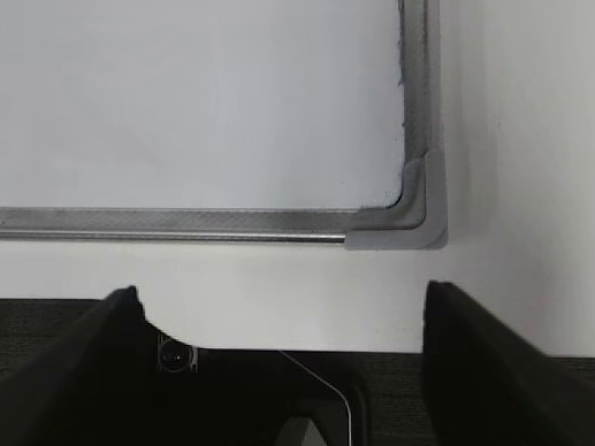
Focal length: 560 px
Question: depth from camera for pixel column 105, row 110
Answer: About 300 mm from the camera.

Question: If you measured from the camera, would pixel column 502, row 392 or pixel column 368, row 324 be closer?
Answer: That's pixel column 502, row 392.

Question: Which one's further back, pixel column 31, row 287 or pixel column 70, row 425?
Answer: pixel column 31, row 287

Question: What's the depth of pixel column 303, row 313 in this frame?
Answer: Looks like 284 mm.

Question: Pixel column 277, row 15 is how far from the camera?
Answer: Around 288 mm.

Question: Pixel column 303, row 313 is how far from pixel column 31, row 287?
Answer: Roughly 149 mm.

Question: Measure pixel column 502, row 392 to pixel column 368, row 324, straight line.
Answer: The distance is about 197 mm.

